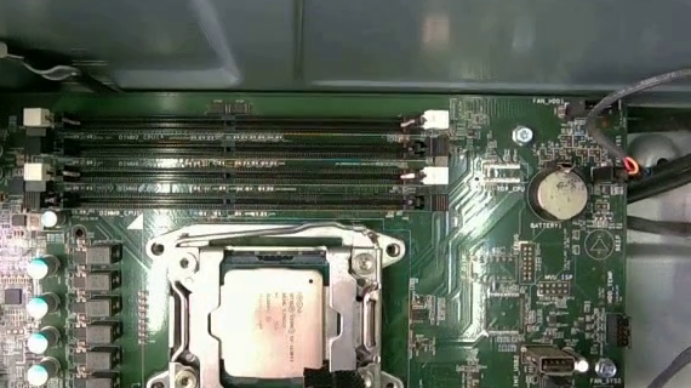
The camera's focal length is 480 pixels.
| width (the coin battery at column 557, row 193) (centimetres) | 2.3 |
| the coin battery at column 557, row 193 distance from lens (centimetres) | 18.7 |
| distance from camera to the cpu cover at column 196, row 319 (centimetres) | 18.6 |
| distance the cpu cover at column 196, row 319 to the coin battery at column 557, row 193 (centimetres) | 14.9 |
